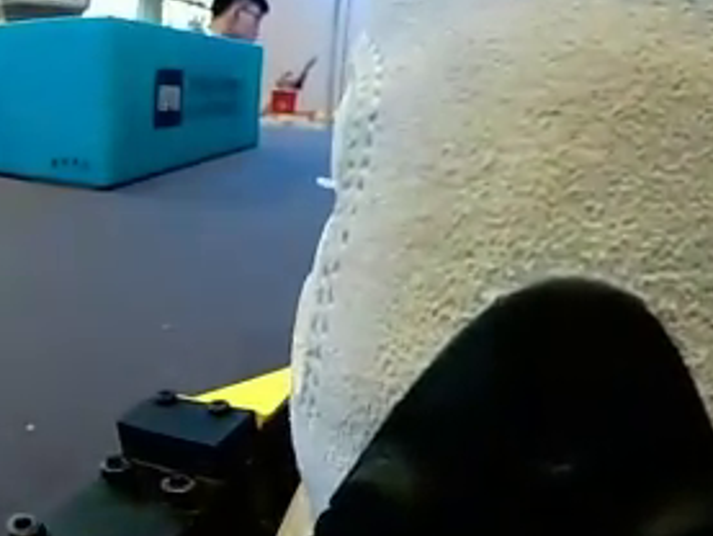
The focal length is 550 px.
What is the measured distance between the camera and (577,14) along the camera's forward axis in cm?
5.2

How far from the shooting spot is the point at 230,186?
1.546 ft

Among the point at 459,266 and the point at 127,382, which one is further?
the point at 127,382

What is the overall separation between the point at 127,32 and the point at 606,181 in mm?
465

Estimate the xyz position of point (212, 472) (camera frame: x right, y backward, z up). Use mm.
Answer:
(-22, -73, -29)

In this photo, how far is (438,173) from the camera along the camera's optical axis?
60mm

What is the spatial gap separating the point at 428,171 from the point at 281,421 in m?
0.05

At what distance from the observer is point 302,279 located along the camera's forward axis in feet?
0.88

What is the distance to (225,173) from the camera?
52.7 centimetres

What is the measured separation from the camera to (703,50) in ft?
0.16

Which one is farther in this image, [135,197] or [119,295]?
[135,197]

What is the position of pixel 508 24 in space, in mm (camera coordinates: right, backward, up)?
(16, -56, 28)

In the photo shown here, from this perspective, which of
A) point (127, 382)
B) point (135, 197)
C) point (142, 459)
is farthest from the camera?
point (135, 197)

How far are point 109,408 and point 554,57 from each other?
0.505 feet

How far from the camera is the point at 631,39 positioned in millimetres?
51

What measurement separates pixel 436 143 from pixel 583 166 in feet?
0.06

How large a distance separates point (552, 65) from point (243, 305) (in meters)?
0.20

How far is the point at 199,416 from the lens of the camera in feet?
0.28

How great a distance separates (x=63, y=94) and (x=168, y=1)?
610.5 centimetres

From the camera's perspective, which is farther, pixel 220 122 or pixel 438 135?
pixel 220 122

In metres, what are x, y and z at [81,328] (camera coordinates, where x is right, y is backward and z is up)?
(-0.111, -0.196, -0.028)

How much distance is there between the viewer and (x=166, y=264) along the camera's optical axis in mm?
274

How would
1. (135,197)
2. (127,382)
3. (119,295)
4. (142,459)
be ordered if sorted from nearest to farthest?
1. (142,459)
2. (127,382)
3. (119,295)
4. (135,197)
